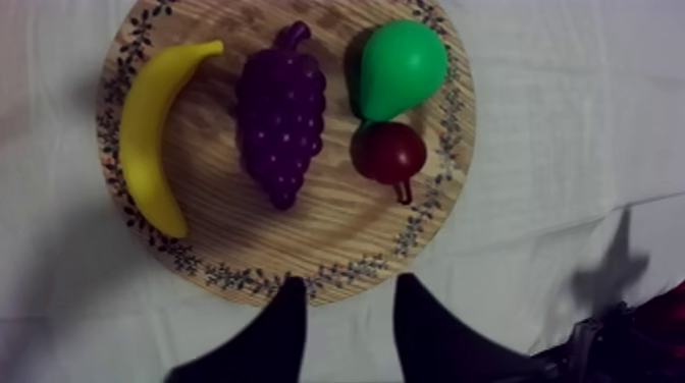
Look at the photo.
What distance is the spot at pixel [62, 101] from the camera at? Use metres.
0.273m.

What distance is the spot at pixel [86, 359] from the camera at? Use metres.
0.313m.

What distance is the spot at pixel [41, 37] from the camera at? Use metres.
0.257m.

